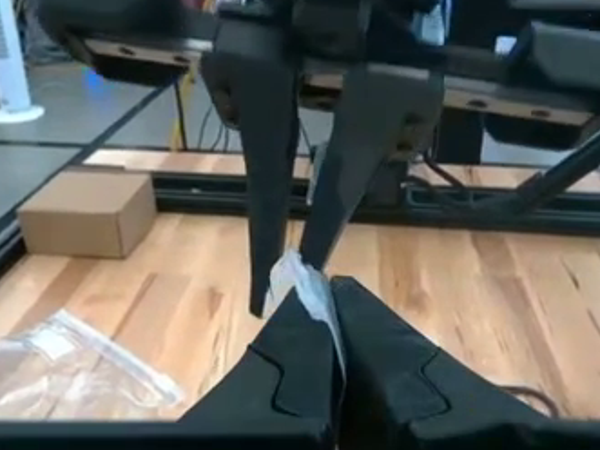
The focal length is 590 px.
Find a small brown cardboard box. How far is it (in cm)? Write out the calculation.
Position in the image: (86, 216)
Edges: (19, 209), (154, 215)
Size in the image = √((154 − 19)² + (215 − 209)²) = 135 px
True size ≈ 13.8 cm
Distance = focal length × true size ÷ size in the image = 590 × 13.8 ÷ 135 = 60.3 cm
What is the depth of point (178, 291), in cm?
54.4
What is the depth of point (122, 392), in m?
0.427
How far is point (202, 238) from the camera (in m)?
0.632
